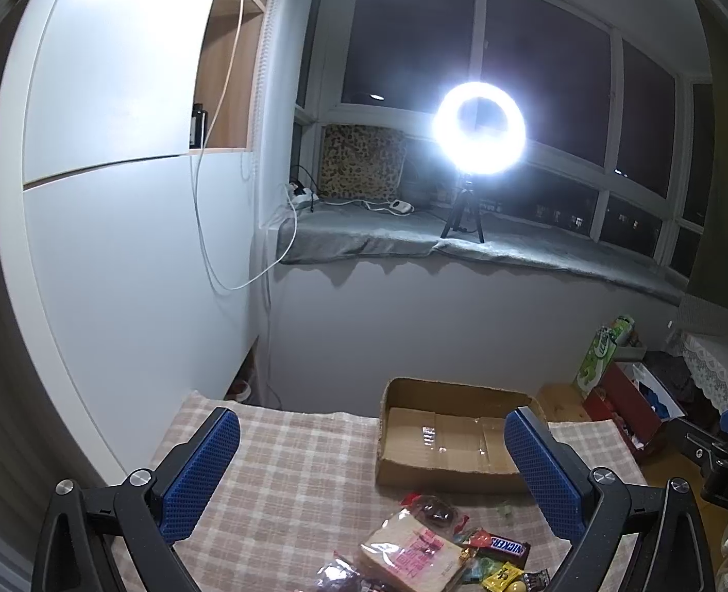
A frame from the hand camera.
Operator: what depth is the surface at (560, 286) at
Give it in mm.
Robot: 808
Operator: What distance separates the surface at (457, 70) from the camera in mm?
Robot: 1188
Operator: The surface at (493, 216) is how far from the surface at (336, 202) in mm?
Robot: 789
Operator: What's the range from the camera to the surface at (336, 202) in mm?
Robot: 1166
